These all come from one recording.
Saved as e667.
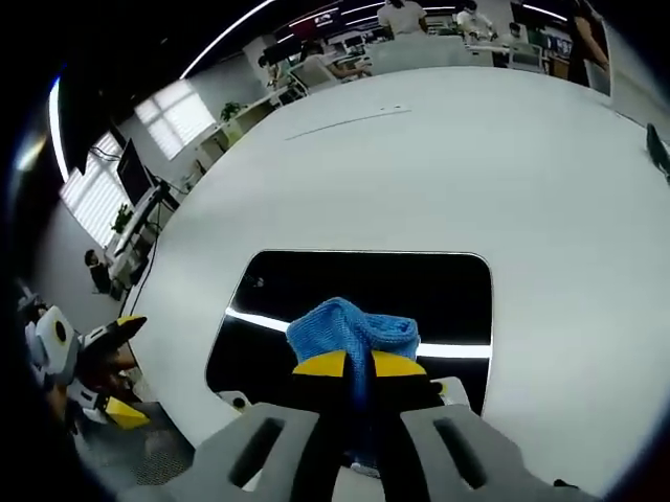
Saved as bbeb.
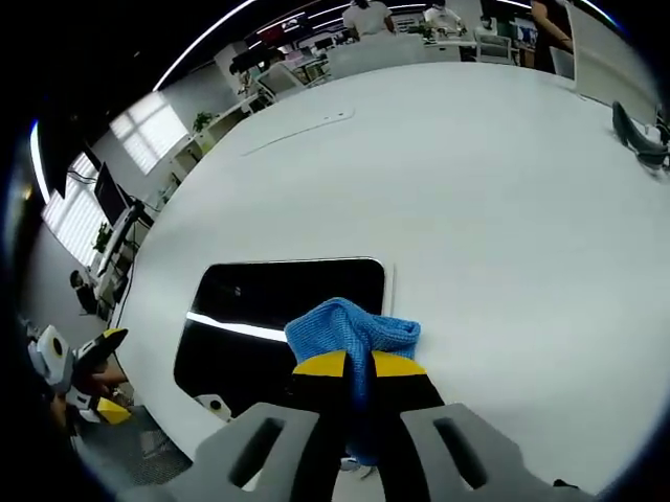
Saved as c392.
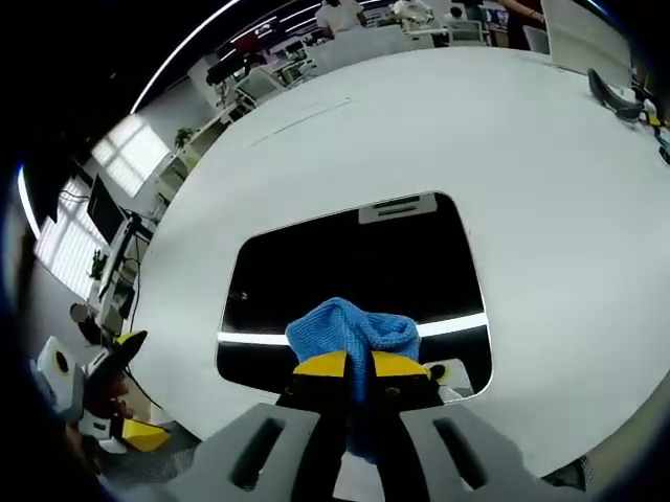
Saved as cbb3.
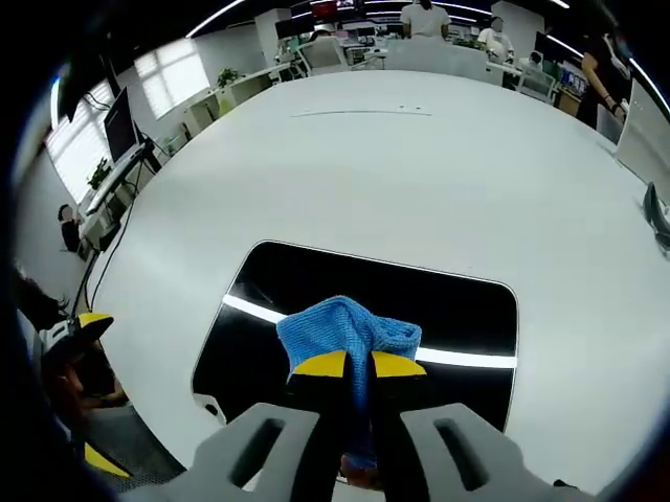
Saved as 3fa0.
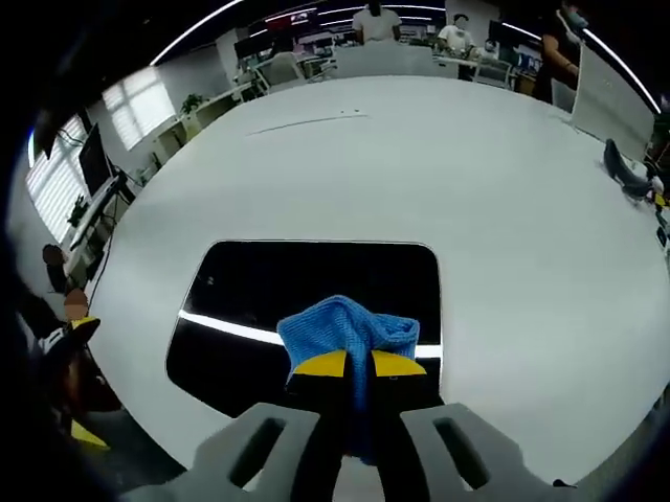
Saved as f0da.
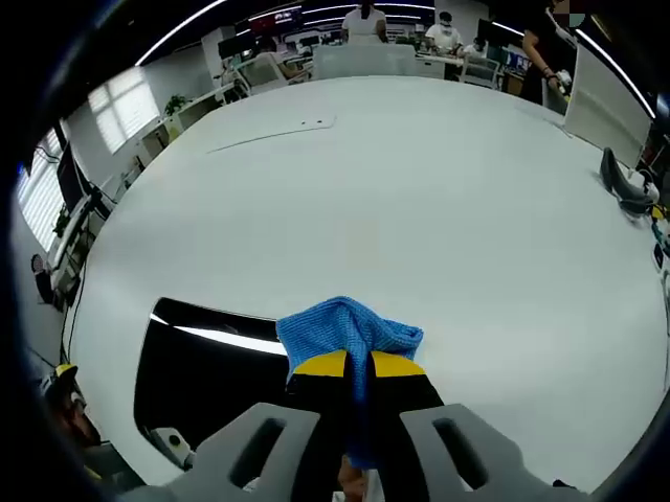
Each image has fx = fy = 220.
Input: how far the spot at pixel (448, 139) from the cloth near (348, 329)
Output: It comes to 32.7 centimeters.
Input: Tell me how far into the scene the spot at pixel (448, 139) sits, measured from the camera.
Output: 29.0 centimeters, roughly.
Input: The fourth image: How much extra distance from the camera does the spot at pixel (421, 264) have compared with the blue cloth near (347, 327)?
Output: The spot at pixel (421, 264) is 5.6 centimeters farther back.
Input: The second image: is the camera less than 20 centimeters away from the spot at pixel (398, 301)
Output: yes
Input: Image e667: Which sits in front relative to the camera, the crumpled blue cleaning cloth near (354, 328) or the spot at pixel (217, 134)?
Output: The closer one is the crumpled blue cleaning cloth near (354, 328).
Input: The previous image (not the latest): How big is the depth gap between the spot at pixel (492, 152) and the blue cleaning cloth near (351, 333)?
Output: 14.9 centimeters, approximately.
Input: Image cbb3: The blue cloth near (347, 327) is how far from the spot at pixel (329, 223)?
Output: About 11.9 centimeters, straight-line.
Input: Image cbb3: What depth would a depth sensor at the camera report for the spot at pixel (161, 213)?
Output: Maybe 29.4 centimeters.
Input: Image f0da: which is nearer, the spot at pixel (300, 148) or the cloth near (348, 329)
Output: Closer: the cloth near (348, 329)
